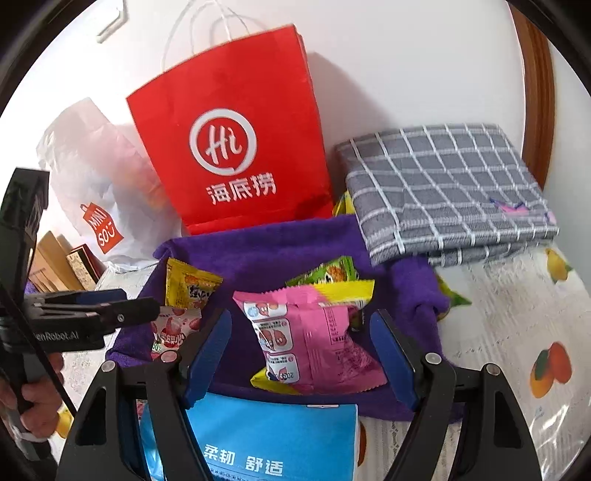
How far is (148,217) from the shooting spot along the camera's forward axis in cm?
30.0

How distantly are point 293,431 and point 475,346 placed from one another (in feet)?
0.57

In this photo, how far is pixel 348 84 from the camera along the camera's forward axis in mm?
276

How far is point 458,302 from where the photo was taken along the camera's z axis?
0.19 m

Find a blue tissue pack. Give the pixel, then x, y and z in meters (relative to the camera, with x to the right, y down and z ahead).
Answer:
(266,440), at (-0.019, 0.106, 0.094)

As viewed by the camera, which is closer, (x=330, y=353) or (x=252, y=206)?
(x=330, y=353)

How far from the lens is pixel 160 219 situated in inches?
12.46

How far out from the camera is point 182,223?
1.149 feet

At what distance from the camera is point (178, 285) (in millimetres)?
218

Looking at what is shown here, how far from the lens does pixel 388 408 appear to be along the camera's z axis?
0.12m

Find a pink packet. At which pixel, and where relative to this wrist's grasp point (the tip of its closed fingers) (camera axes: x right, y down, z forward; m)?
(307,344), offset (0.003, 0.021, 0.004)

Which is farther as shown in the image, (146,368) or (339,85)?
(339,85)

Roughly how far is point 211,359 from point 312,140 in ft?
0.76

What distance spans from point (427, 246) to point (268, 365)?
0.17 meters

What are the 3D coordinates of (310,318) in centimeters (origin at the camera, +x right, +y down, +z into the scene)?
(0.6, 4.2, 14.0)

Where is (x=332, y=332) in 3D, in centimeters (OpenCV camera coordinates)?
(2.0, 5.0, 13.5)

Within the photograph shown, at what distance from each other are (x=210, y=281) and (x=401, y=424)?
0.24 m

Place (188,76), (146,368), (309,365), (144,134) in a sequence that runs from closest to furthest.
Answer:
(146,368) → (309,365) → (188,76) → (144,134)

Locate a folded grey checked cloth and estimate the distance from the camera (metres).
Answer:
(447,189), 0.243 metres

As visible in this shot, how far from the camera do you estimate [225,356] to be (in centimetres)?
20.1
